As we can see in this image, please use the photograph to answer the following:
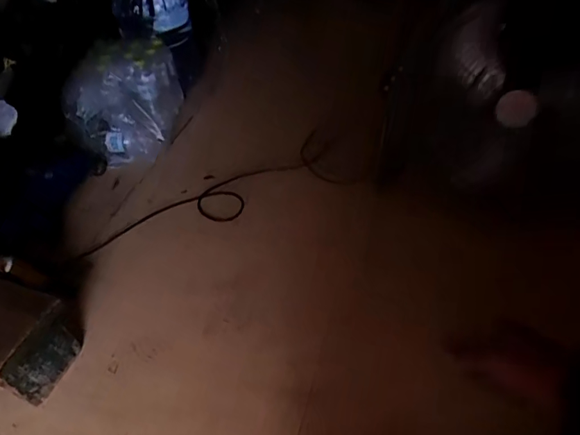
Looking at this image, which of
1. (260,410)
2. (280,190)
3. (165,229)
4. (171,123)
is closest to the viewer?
(260,410)

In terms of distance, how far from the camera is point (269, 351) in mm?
894

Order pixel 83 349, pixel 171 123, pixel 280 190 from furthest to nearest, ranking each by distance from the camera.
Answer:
pixel 171 123, pixel 280 190, pixel 83 349

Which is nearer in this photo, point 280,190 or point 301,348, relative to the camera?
point 301,348

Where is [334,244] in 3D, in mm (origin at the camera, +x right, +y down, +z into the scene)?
(134, 80, 1418)

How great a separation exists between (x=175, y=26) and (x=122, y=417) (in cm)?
126.8

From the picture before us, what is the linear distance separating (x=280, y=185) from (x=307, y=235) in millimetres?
162

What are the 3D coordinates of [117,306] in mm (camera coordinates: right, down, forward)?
(-362, 186, 989)

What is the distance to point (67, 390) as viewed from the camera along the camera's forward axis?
87.0cm

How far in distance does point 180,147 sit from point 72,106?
29.8 cm

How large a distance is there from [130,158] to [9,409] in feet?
2.324

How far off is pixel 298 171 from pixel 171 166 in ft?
1.168

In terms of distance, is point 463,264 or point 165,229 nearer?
point 165,229

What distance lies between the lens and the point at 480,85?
3.307 feet

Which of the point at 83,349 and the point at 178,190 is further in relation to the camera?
the point at 178,190

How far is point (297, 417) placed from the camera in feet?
2.678

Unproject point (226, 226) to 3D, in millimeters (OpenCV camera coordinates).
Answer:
(-159, 22, 1189)

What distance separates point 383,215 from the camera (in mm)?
1349

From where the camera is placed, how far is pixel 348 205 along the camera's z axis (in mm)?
1321

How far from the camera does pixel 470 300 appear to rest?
1.653 meters

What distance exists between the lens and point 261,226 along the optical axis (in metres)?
1.220

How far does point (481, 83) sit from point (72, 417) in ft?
3.386

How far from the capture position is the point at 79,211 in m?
1.222
